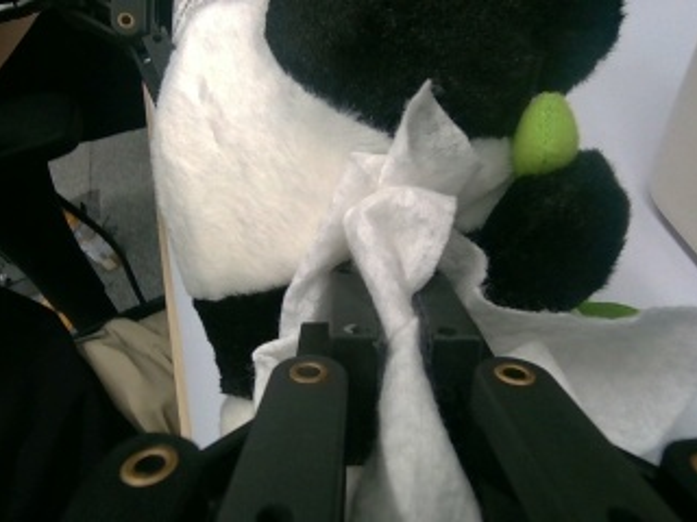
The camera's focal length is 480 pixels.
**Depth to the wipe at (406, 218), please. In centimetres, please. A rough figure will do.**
9 centimetres

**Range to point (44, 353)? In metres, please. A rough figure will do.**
0.36 metres

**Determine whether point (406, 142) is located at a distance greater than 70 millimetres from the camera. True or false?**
true

